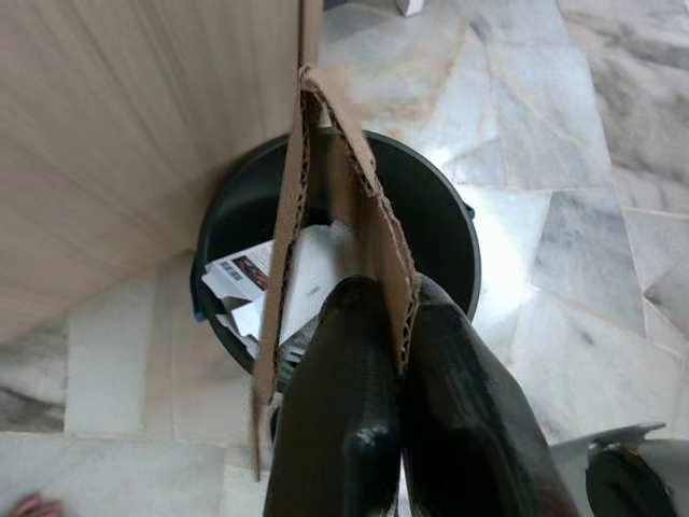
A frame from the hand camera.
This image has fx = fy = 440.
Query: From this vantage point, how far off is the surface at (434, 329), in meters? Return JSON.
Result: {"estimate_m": 0.064}
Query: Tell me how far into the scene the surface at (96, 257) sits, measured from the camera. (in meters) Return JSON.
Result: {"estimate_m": 0.492}
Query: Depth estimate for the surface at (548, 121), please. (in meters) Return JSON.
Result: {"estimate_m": 0.890}
